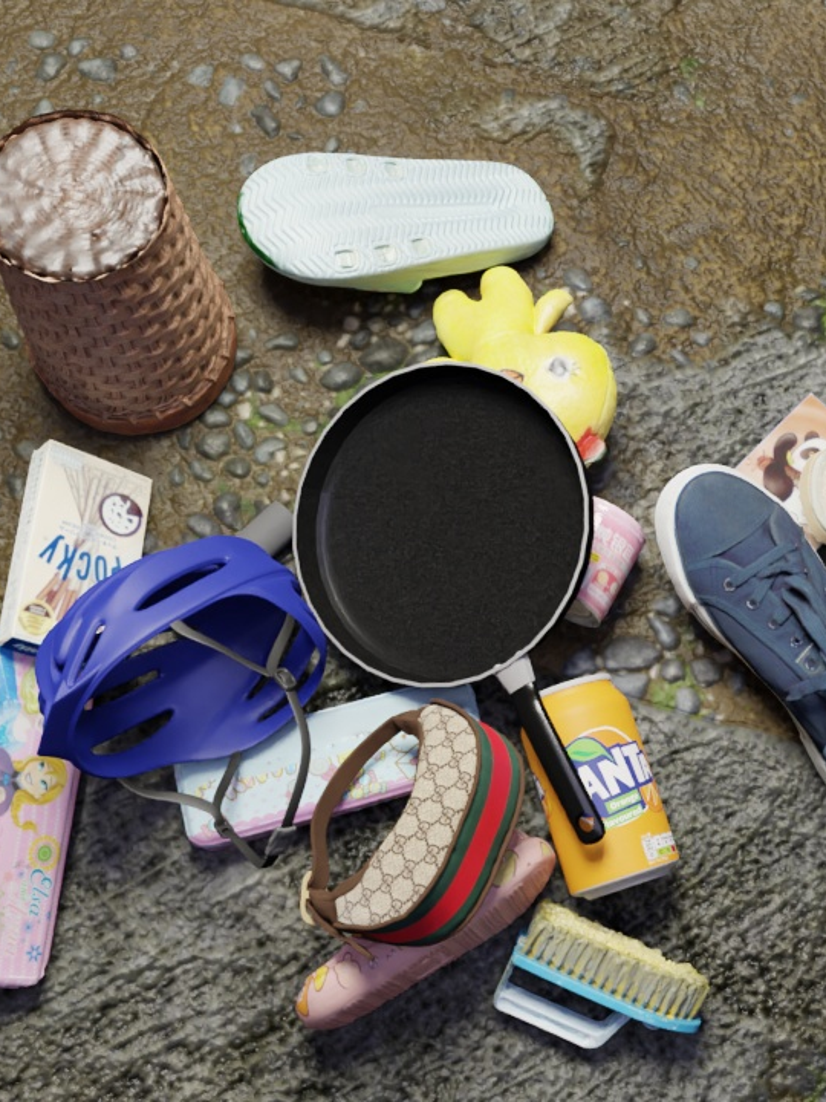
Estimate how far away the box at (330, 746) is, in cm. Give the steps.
Edges: (178, 790), (476, 702)
Actual span across the view ≈ 21.7 cm
Span in pixels = √((476 - 178)² + (790 - 702)²) = 311 px
Focal length ≈ 1400 px
Distance = focal length · actual span / span in pixels = 1400 · 21.7 / 311 = 97.7 cm
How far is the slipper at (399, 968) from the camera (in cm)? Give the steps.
Edges: (298, 1017), (554, 854)
Actual span across the view ≈ 20.3 cm
Span in pixels = √((554 - 298)² + (1017 - 854)²) = 303 px
Distance = focal length · actual span / span in pixels = 1400 · 20.3 / 303 = 93.8 cm
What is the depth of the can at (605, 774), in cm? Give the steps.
Edges: (562, 681), (628, 886)
Actual span across the view ≈ 14.9 cm
Span in pixels = √((628 - 562)² + (886 - 681)²) = 215 px
Distance = focal length · actual span / span in pixels = 1400 · 14.9 / 215 = 97.0 cm
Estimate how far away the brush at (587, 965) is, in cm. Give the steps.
Edges: (514, 947), (698, 1029)
Actual span across the view ≈ 13.7 cm
Span in pixels = √((698 - 514)² + (1029 - 947)²) = 201 px
Distance = focal length · actual span / span in pixels = 1400 · 13.7 / 201 = 95.4 cm
